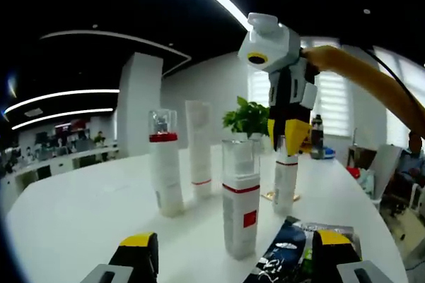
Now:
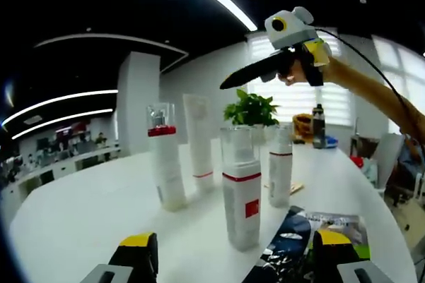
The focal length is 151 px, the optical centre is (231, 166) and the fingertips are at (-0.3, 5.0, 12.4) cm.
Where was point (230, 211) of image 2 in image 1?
[228, 220]
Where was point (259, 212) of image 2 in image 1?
[256, 222]
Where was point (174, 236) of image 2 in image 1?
[171, 242]
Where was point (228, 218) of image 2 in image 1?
[226, 227]
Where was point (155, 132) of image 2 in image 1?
[157, 138]
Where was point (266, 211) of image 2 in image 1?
[263, 221]
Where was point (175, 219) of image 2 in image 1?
[172, 224]
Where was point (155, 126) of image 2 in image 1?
[156, 132]
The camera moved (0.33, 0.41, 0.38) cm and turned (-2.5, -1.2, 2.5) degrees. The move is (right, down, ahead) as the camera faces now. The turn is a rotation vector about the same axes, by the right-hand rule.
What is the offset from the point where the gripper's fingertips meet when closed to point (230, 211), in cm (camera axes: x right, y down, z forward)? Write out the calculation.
In image 1: (228, 220)
Lens distortion: small
Without the rotation = (228, 220) rotated by (2.5, 1.2, -2.5) degrees = (233, 213)
Shift in x = 233 - 230 = 3 px, too small to triangulate
Estimated depth ≈ 13.4 cm
Right of the camera ≈ -0.1 cm
Down from the camera ≈ 4.2 cm
Offset = (right, down, depth) - fingertips = (-0.1, 4.2, 13.4) - (-0.3, 5.0, 12.4) = (0.2, -0.8, 1.0) cm
Would the fingertips close on that exact spot? maybe
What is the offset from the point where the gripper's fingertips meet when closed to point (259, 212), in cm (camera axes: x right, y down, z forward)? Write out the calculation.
In image 1: (256, 222)
Lens distortion: small
Without the rotation = (256, 222) rotated by (2.5, 1.2, -2.5) degrees = (261, 214)
Shift in x = 261 - 259 = 2 px, too small to triangulate
Estimated depth ≈ 13.6 cm
Right of the camera ≈ 2.6 cm
Down from the camera ≈ 4.3 cm
Offset = (right, down, depth) - fingertips = (2.6, 4.3, 13.6) - (-0.3, 5.0, 12.4) = (2.9, -0.7, 1.2) cm
Would the fingertips close on that exact spot? maybe
